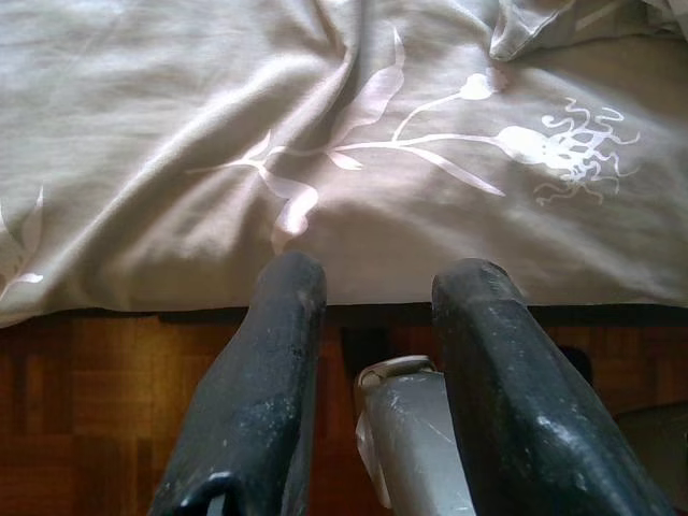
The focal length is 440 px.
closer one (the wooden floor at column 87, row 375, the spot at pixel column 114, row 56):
spot at pixel column 114, row 56
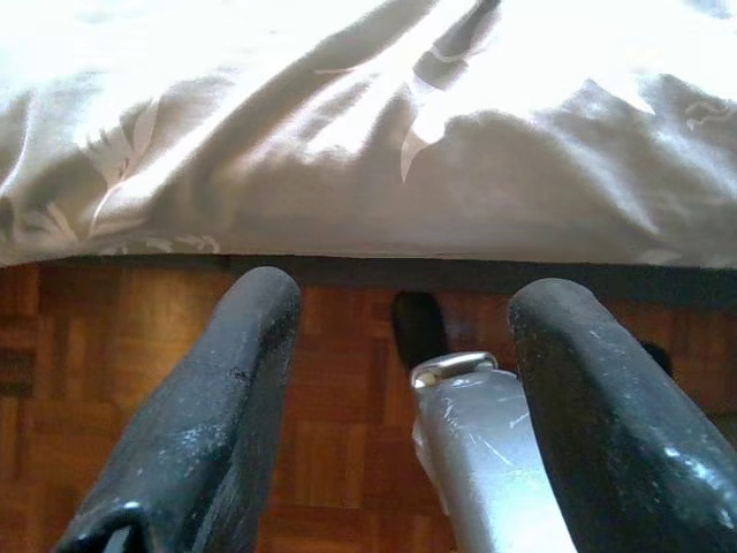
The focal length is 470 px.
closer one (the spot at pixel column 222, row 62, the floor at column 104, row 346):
spot at pixel column 222, row 62
